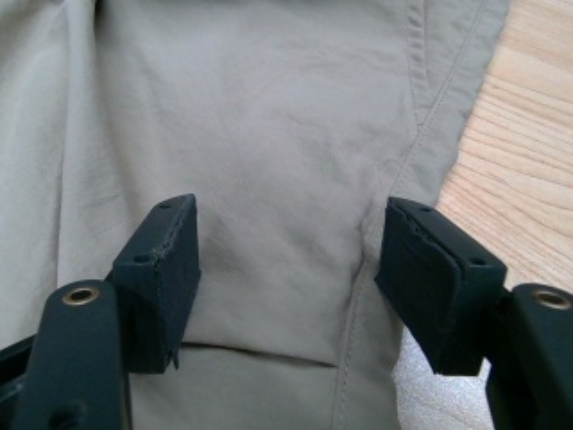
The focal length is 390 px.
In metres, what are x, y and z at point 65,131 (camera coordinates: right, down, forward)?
(-0.067, -0.025, 0.112)

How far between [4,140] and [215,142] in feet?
0.213

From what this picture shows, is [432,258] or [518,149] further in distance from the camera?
[518,149]

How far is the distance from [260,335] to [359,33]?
11.8 centimetres

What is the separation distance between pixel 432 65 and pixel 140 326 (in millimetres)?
132

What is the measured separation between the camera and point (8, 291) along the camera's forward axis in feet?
0.296

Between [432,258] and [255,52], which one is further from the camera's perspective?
[255,52]

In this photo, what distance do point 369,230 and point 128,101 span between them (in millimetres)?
86

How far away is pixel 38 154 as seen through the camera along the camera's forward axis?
108mm

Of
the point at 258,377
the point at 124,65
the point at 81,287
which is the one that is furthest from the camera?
the point at 124,65

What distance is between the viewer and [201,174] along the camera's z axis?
0.111m

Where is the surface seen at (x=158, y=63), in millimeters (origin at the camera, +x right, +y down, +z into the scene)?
(-45, -53, 132)

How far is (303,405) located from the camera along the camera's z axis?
83mm

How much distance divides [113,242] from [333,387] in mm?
64

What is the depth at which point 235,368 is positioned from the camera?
0.087 meters

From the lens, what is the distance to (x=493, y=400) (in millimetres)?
68

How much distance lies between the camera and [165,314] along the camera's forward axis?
0.069 meters

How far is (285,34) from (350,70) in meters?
0.028

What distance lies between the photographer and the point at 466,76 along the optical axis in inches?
5.73

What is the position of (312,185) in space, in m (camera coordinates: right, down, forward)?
(0.007, -0.008, 0.109)

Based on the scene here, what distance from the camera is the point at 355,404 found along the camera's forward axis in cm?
8.3

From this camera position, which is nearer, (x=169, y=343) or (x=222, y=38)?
(x=169, y=343)

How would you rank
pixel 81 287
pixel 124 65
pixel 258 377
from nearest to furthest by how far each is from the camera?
pixel 81 287
pixel 258 377
pixel 124 65
